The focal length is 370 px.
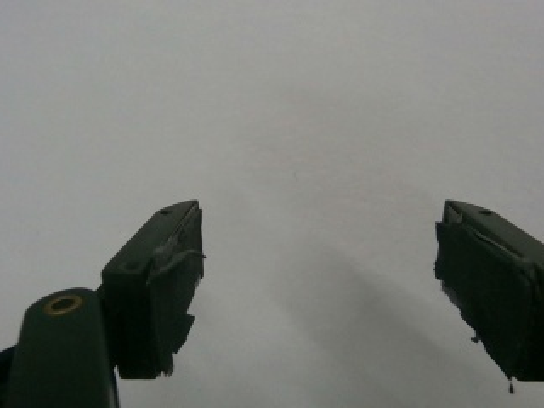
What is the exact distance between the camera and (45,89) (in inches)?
7.60

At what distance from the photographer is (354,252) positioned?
0.146 metres

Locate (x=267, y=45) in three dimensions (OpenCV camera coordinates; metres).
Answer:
(-0.002, -0.084, 0.196)

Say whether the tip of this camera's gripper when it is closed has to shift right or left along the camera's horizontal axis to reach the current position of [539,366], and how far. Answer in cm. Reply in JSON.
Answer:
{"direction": "right", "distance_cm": 3.7}

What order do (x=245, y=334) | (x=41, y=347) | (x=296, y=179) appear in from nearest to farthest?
(x=41, y=347)
(x=245, y=334)
(x=296, y=179)

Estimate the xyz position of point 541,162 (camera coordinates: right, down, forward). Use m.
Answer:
(0.119, -0.018, 0.157)

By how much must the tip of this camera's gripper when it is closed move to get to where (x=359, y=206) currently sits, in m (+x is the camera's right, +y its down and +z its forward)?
(0.023, -0.005, 0.042)

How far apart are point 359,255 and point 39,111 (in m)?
0.168

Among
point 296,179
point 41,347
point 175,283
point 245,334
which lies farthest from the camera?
point 296,179

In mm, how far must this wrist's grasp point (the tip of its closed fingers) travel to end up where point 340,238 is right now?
40

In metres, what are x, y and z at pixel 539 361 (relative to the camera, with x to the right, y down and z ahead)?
(0.051, 0.030, 0.068)

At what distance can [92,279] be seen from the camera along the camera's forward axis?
0.148 meters

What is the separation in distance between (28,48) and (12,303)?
0.142m

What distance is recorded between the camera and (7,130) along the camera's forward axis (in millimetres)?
183

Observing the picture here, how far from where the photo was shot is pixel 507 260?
0.070 m

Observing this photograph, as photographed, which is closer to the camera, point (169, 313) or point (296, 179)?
point (169, 313)

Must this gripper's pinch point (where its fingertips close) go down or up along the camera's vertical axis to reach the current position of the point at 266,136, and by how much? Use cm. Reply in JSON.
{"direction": "up", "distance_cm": 3.7}

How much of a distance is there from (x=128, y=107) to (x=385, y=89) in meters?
0.126

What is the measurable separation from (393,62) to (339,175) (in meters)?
0.073

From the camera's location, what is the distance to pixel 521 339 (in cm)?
6.7

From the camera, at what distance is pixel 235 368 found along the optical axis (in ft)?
0.430

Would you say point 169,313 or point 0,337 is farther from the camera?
point 0,337

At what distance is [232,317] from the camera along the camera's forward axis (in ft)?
0.454

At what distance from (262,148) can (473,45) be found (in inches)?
4.94

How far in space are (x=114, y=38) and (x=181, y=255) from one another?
0.173 meters

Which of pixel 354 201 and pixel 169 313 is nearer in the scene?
pixel 169 313

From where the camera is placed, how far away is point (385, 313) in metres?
0.135
